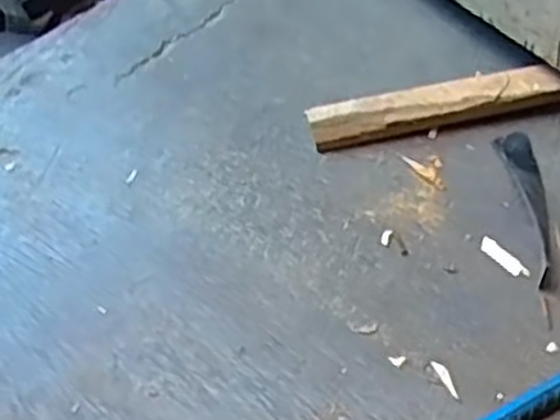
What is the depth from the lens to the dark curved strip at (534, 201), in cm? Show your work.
Edge pixels: (500, 136), (548, 287)
Real size across the line of sight ≈ 13.1 cm
Size in the image = √((548 - 500)² + (287 - 136)²) = 158 px
Focal length ≈ 850 px
Distance = focal length × real size / size in the image = 850 × 13.1 / 158 = 70.5 cm
